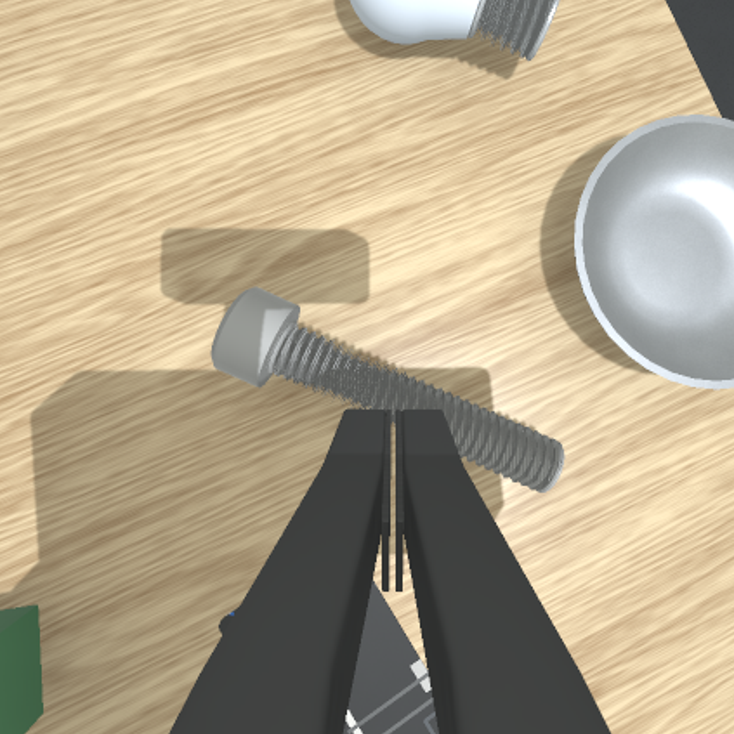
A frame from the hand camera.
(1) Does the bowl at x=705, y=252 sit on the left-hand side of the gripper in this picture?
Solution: no
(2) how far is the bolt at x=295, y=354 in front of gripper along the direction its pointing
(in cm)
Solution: 4 centimeters
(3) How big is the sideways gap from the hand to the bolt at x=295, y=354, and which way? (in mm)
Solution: left: 32 millimeters
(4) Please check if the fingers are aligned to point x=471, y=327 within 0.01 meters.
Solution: no
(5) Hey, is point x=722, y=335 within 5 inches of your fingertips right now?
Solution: no
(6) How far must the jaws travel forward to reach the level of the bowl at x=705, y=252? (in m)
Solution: 0.09 meters
